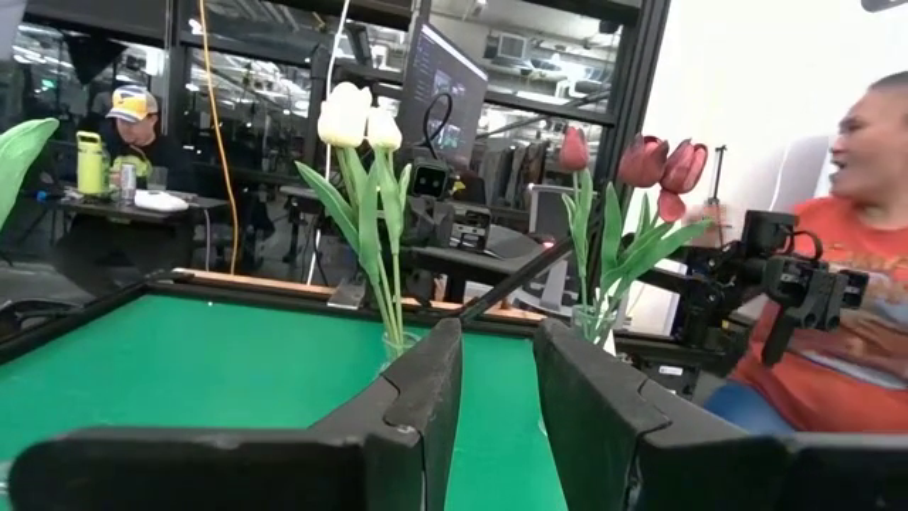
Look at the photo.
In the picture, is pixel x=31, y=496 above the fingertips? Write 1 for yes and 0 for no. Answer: 0.
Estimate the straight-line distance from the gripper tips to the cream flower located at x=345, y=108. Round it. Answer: Estimated at 10 in.
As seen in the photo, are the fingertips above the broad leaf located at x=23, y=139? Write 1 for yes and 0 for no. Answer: 0.
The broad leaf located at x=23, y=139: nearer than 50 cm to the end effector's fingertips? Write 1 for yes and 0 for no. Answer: 1
